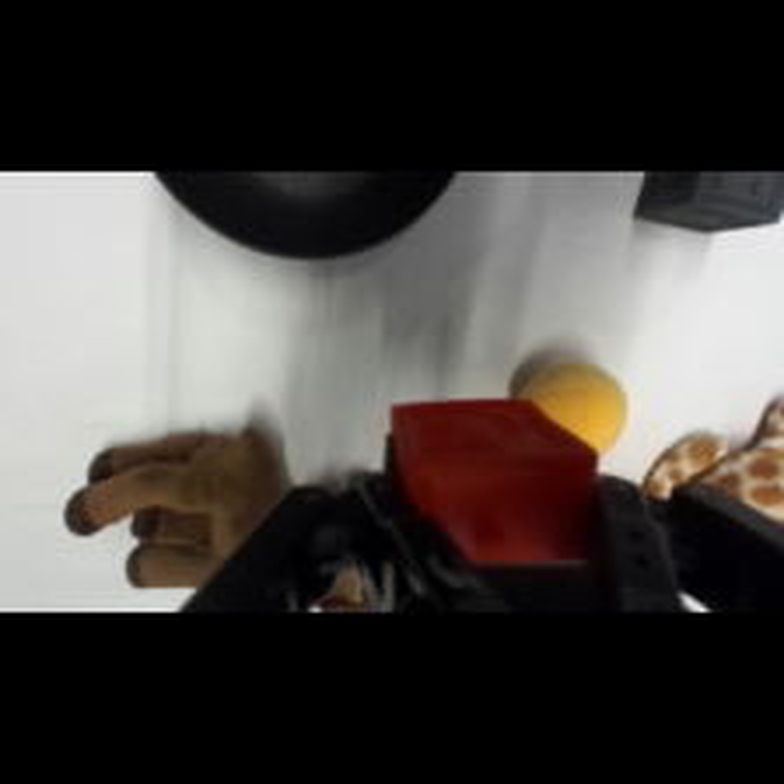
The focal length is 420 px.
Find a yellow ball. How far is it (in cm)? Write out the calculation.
Position in the image: (586, 400)
Edge pixels: (546, 371), (622, 428)
Span in pixels = √((622 − 546)² + (428 − 371)²) = 95 px
Physical span ≈ 5.8 cm
Distance from the camera = focal length × physical span / span in pixels = 420 × 5.8 / 95 = 25.6 cm
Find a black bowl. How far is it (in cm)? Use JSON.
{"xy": [278, 215], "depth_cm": 25.8}
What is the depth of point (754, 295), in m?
0.310
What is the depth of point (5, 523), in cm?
31.1
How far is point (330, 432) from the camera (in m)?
0.311
